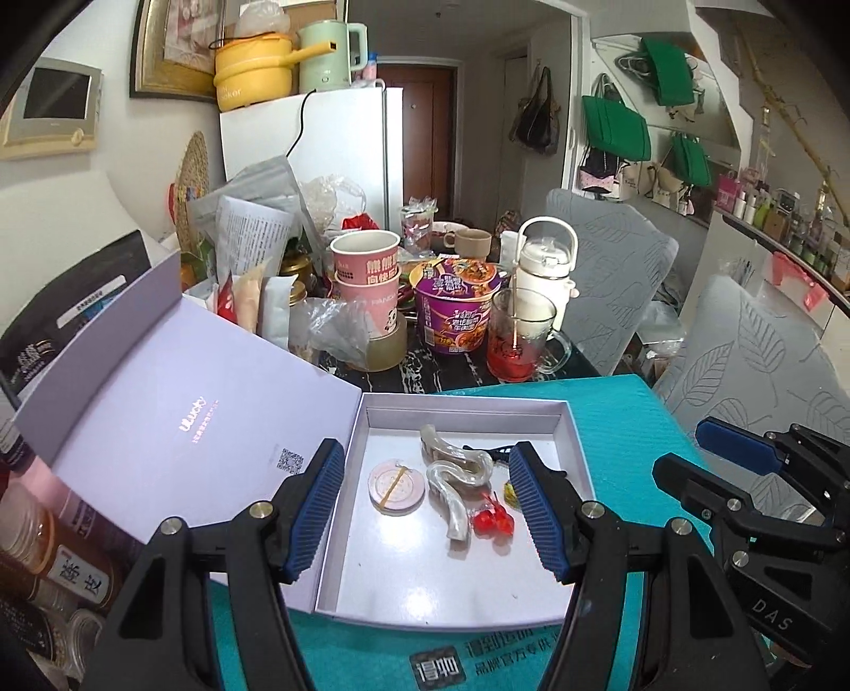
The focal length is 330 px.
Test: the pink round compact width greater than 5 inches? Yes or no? No.
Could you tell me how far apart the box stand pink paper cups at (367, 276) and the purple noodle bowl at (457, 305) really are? 5.0 inches.
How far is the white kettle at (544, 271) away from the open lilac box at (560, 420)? 8.6 inches.
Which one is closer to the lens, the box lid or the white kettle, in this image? The box lid.
